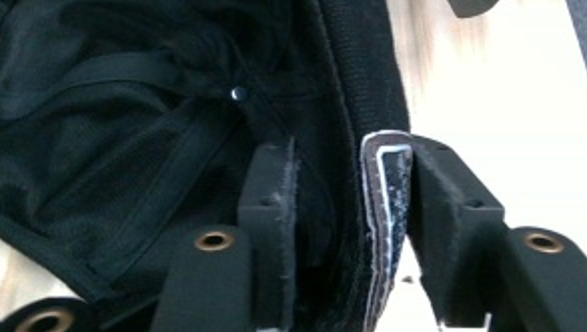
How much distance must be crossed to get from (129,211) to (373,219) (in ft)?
0.41

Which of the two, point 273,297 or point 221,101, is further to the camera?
point 221,101

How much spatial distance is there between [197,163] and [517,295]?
141 millimetres

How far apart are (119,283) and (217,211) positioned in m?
0.04

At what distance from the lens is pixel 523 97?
0.19 metres

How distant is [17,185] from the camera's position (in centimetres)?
17.8

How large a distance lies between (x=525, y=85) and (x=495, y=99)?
0.056ft

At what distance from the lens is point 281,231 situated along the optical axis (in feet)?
0.25

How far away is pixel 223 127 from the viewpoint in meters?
0.18

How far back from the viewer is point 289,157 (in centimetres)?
9.7

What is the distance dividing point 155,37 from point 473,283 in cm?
16.8

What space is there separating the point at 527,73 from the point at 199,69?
0.15 meters

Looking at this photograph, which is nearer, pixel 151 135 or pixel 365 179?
pixel 365 179

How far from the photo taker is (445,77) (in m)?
0.20

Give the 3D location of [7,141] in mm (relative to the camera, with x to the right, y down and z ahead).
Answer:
(-117, -10, 182)

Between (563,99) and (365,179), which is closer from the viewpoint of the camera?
(365,179)

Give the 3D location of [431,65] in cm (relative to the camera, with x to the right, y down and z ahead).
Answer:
(6.5, -4.7, 19.9)

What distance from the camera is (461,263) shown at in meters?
0.07

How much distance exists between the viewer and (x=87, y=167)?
18.0 centimetres

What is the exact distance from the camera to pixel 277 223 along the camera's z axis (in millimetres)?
76

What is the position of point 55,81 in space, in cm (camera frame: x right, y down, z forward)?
(-10.2, -3.7, 18.8)
